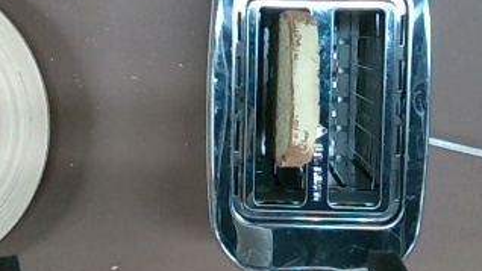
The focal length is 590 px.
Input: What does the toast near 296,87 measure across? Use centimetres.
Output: 3.0 cm wide.
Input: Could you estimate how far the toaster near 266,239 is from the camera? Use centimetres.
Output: The depth is 41.7 cm.
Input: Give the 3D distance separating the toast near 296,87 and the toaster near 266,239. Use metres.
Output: Around 0.114 m.
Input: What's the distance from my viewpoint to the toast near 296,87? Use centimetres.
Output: It's 39.6 cm away.
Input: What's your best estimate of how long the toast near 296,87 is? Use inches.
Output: I'd guess 4.4 in.
